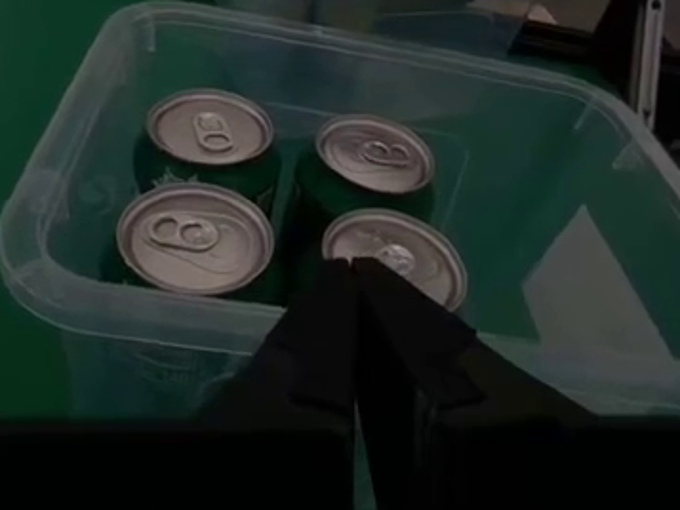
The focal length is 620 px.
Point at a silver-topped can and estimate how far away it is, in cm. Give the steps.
Location: (372, 233)
Edge pixels: (332, 223), (464, 277)
Size in pixels = sqrt((464 - 332)^2 + (277 - 223)^2) = 143 px
Actual size: about 5.2 cm
Distance = focal length * actual size / size in pixels = 620 * 5.2 / 143 = 22.5 cm
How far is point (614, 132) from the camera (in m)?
0.288
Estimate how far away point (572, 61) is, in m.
0.700
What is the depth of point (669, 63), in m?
0.728
